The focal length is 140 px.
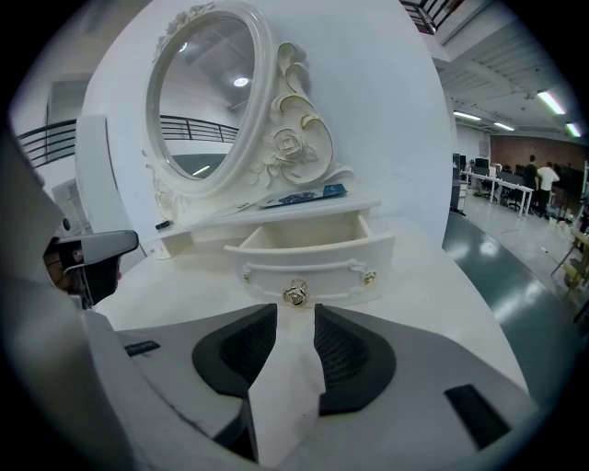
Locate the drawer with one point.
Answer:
(313, 254)

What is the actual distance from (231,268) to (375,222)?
33.8 cm

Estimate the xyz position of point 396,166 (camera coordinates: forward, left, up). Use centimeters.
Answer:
(25.0, -22.5, 15.3)

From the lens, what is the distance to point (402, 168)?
0.249 m

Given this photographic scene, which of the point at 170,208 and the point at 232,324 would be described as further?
the point at 170,208

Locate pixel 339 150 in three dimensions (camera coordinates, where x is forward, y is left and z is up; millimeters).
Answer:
(264, -94, 181)

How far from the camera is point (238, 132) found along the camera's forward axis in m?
0.242

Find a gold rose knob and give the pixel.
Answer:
[295,292]

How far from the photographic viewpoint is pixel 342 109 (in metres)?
0.223

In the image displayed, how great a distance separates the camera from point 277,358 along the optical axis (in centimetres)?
11.5

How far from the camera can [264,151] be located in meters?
0.264

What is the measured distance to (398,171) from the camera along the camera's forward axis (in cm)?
25.4

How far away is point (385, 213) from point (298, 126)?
0.274 m

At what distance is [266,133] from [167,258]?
48.1 centimetres

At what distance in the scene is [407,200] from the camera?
0.902ft

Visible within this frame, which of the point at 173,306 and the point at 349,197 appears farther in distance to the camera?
the point at 173,306

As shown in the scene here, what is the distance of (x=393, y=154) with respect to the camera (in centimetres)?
24.1

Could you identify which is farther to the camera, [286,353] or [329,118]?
[329,118]

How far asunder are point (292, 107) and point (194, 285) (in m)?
0.405
